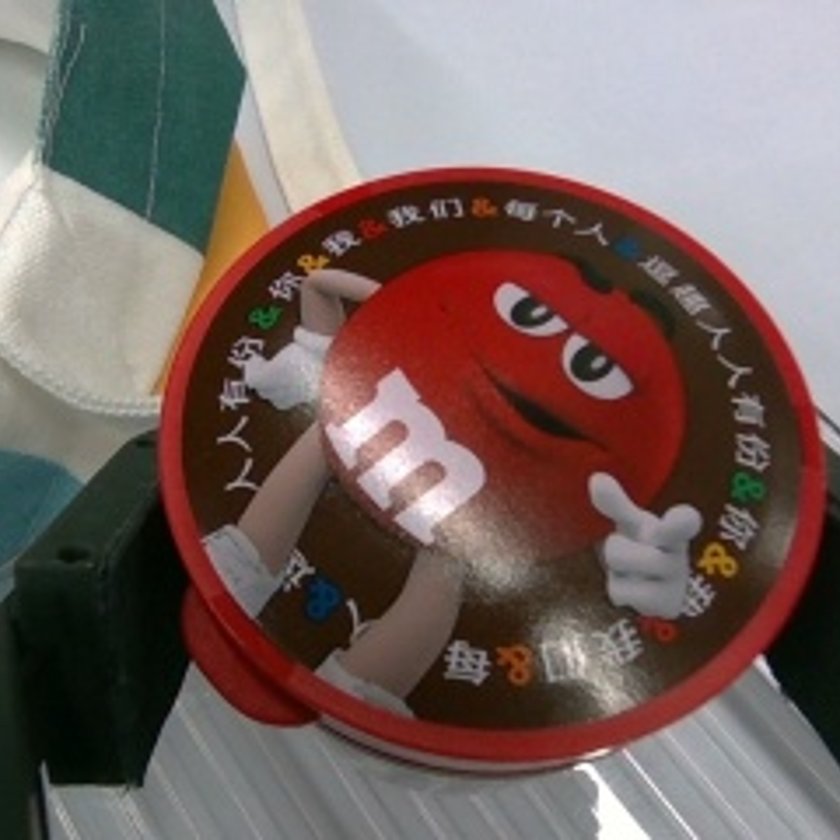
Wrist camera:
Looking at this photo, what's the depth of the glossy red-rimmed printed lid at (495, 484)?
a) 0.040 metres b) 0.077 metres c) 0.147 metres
b

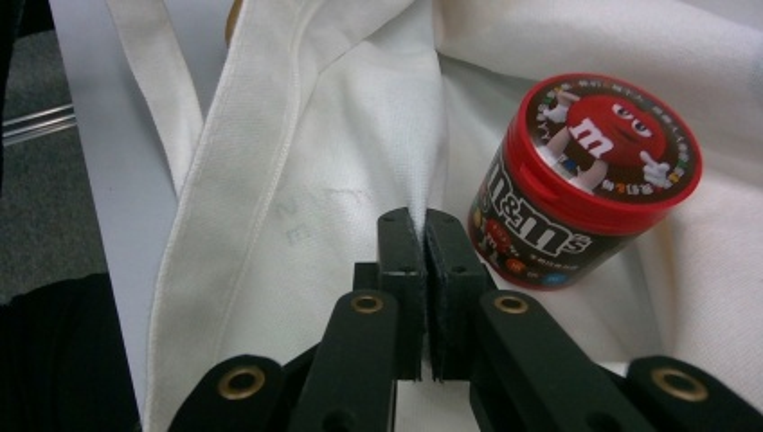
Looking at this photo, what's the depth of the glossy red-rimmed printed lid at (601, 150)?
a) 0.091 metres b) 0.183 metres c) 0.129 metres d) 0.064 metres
c

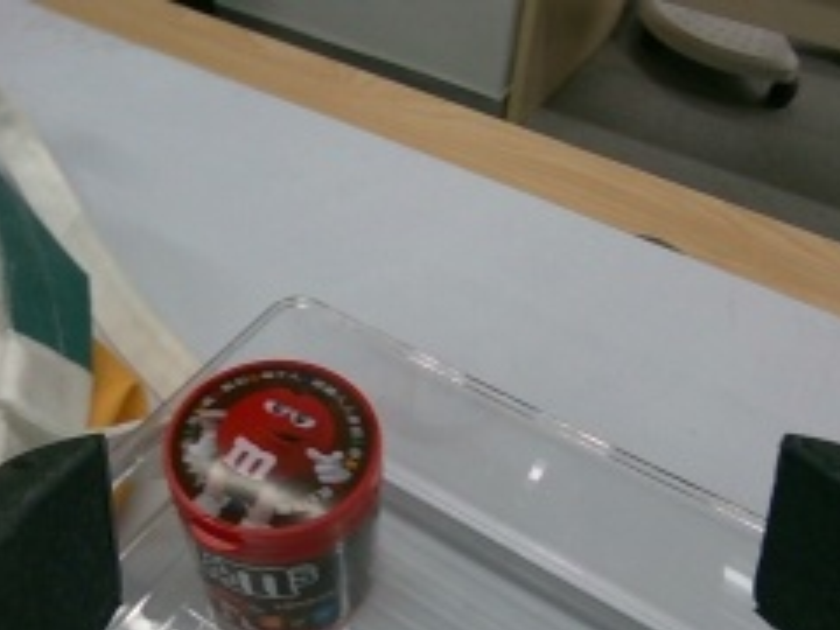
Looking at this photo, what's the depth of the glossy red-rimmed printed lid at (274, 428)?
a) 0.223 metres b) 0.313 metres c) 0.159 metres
a

